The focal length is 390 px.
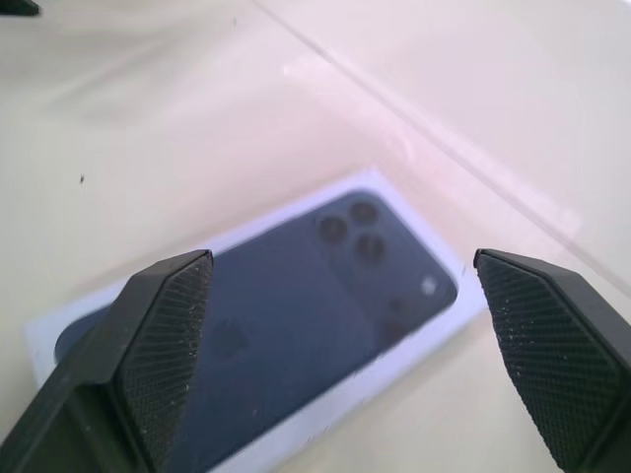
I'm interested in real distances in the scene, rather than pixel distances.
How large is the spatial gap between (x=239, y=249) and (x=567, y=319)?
148mm

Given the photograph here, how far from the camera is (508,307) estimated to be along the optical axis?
87mm

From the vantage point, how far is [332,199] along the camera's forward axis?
21.6 cm

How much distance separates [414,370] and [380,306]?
0.034 m

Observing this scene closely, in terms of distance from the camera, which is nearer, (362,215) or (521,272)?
(521,272)

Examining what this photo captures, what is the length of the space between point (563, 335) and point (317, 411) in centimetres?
10.4

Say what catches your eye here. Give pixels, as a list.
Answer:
- lid (287,365)

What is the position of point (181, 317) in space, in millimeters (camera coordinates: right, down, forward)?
(-26, 17, 78)

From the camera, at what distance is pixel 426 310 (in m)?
0.176

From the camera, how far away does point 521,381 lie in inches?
3.20

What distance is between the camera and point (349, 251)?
7.70 inches

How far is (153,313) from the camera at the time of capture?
2.60 inches

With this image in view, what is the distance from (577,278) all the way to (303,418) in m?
0.109

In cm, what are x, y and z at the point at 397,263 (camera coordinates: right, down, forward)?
(4.3, 1.4, 19.3)

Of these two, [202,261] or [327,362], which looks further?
[327,362]

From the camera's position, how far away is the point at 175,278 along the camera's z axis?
3.03 inches

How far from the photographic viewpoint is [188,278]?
0.084 m
